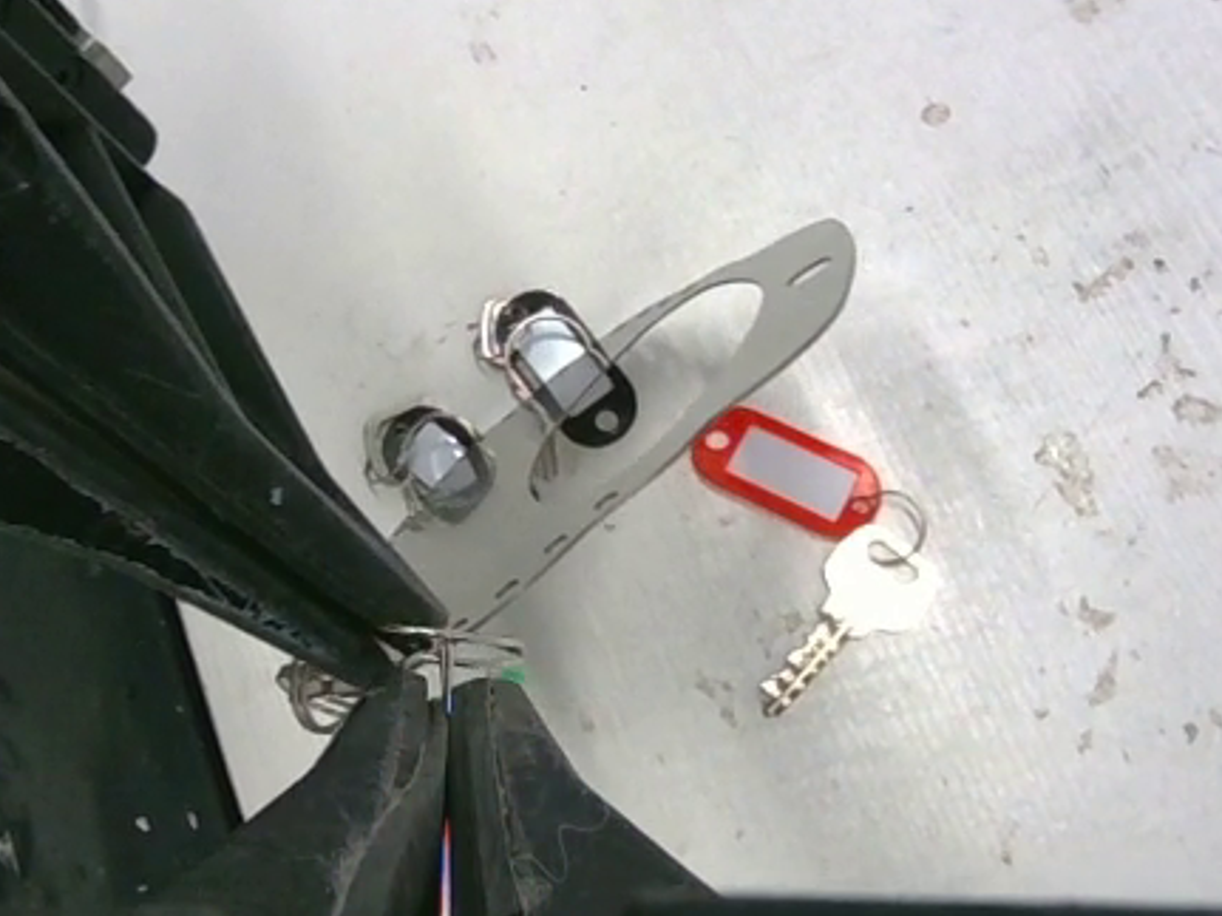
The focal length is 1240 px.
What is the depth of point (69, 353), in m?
0.13
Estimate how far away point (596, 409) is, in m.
0.32
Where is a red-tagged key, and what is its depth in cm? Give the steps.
Position in the image: (800, 477)
Endpoints: (703, 432), (874, 514)
Size in the image = √((874 − 703)² + (514 − 432)²) = 190 px
True size ≈ 4.7 cm
Depth = focal length × true size / size in the image = 1240 × 4.7 / 190 = 30.7 cm
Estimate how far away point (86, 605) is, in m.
0.35
